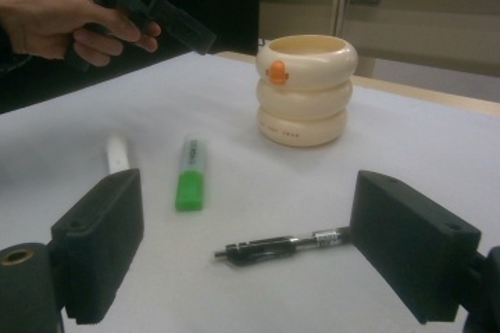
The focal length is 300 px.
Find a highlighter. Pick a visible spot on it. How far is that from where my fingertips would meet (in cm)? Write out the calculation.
Where the fingertips would meet: pixel (242, 184), depth: about 11.2 cm
Highlighter: pixel (192, 169), depth: about 29.4 cm
Ahead = object depth - fingertip depth = 29.4 - 11.2 = 18.2 cm
Right of the fingertips: about -3.5 cm
Down from the fingertips: about -0.3 cm
Straight-line distance = sqrt(ahead^2 + right^2 + down^2) = sqrt(18.2^2 + (-3.5)^2 + (-0.3)^2) = 18.5 cm
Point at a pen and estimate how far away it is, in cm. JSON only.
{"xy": [242, 253], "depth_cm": 21.6}
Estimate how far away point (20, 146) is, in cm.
38.8
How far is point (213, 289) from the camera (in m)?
0.204
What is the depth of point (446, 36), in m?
1.355
